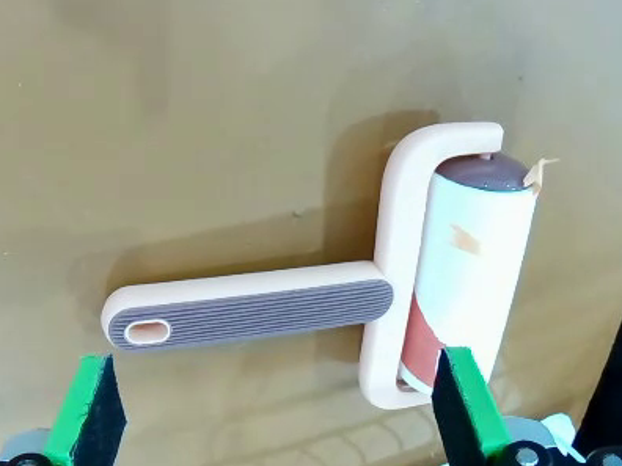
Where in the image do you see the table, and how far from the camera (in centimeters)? (x=80, y=58), 16cm
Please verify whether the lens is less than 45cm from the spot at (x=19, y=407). yes
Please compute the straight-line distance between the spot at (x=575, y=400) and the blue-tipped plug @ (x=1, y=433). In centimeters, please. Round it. I can't spot any blue-tipped plug.
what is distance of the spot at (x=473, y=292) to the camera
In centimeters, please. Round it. 21cm
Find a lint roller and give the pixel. (x=396, y=284)
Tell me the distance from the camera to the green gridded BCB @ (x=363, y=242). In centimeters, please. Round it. I can't find the green gridded BCB in this picture.
